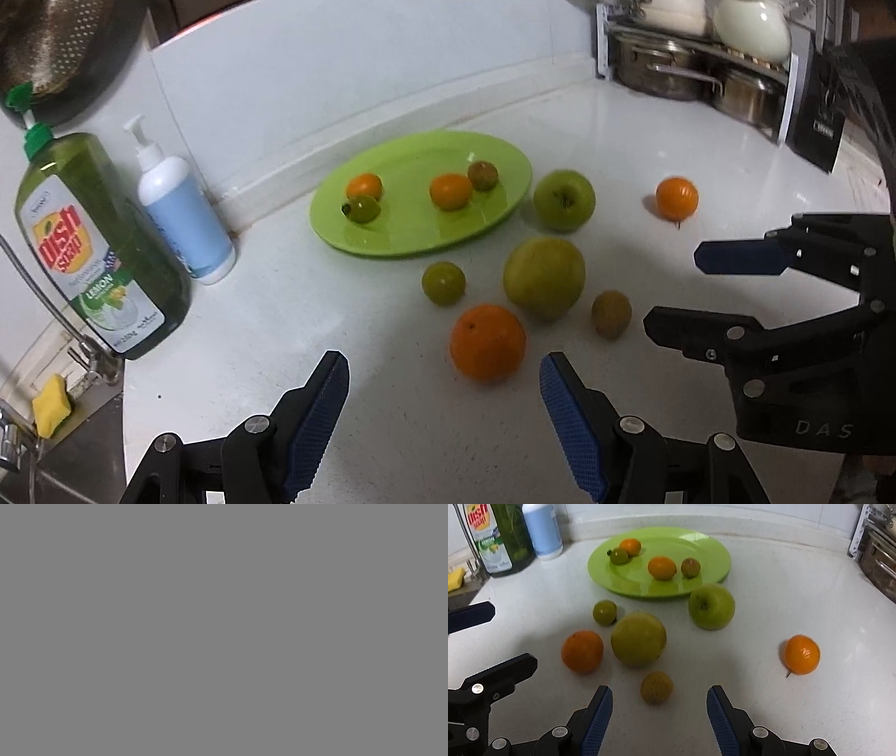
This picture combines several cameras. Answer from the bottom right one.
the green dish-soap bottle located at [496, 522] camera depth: 26.5 cm.
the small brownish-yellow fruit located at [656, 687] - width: 2.8 cm.
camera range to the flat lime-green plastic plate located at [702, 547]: 34.3 cm.
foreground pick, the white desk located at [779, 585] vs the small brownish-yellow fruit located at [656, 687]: The small brownish-yellow fruit.
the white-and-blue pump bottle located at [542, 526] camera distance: 31.7 cm.
